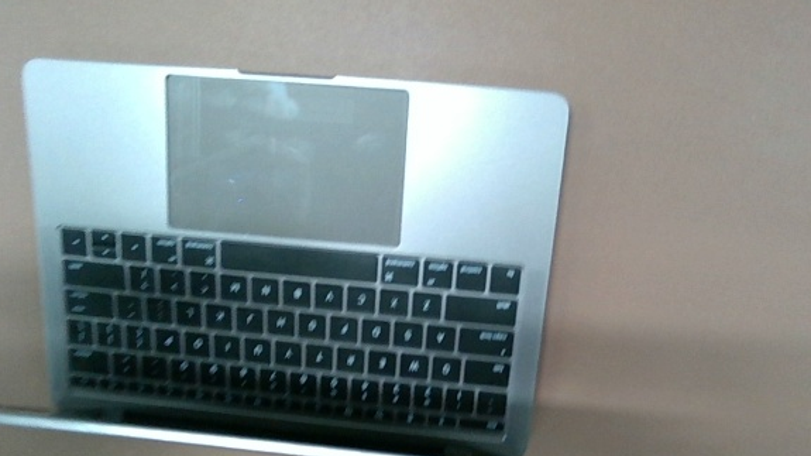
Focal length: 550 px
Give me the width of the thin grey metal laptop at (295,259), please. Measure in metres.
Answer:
0.212
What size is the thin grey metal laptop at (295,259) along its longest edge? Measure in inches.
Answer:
11.9
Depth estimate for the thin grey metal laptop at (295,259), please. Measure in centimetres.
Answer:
31.2
